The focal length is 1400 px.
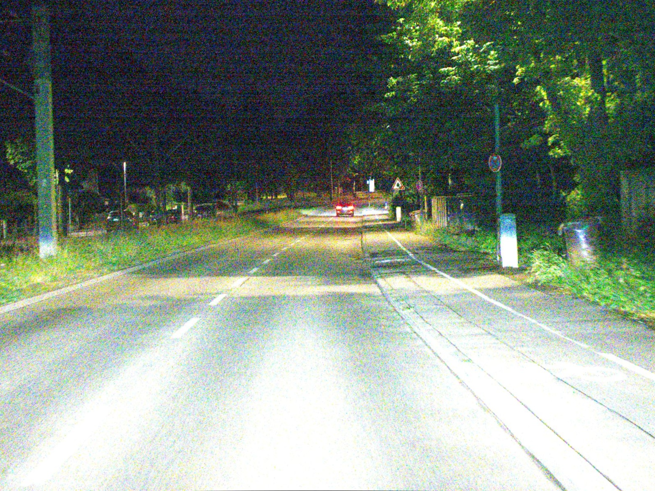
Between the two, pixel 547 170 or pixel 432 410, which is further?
pixel 547 170

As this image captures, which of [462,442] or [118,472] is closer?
[118,472]

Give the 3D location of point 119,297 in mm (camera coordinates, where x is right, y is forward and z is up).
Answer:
(-3499, 23560, -873)

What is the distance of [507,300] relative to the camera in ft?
68.3

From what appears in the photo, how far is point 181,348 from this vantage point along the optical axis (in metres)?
15.2

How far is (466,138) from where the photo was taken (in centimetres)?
3250

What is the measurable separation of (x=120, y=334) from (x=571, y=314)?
566 cm

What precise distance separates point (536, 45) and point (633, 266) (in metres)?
7.27

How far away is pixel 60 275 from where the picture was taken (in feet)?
92.3

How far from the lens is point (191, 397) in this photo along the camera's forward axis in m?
11.3

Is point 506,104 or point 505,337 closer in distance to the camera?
point 505,337

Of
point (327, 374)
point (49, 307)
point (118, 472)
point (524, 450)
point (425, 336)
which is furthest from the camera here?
point (49, 307)

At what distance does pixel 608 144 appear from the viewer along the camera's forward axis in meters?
27.7

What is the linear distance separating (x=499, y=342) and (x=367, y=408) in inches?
164

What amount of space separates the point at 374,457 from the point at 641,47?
17.3m

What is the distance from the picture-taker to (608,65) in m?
27.2

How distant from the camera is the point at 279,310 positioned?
2083cm

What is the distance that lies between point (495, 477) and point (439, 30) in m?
20.9

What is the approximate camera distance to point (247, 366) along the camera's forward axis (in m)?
13.5

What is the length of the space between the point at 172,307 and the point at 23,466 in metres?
13.5

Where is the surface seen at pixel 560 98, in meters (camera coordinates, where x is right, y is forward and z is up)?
(4.65, 28.12, 2.93)

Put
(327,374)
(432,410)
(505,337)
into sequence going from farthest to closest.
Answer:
1. (505,337)
2. (327,374)
3. (432,410)

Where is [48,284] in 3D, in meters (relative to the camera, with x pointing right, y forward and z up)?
(-5.08, 25.43, -0.71)
